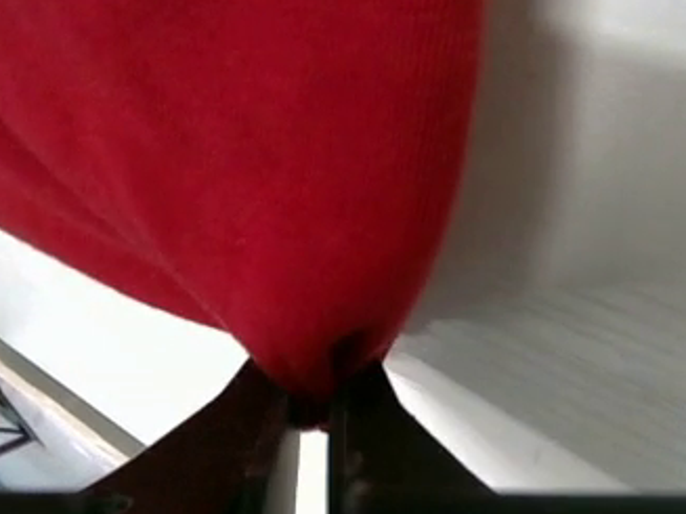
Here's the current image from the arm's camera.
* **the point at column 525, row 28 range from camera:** 94 mm
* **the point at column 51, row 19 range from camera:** 134 mm
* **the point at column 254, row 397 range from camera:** 109 mm
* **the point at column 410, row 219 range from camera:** 114 mm
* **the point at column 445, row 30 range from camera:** 95 mm
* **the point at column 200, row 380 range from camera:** 259 mm
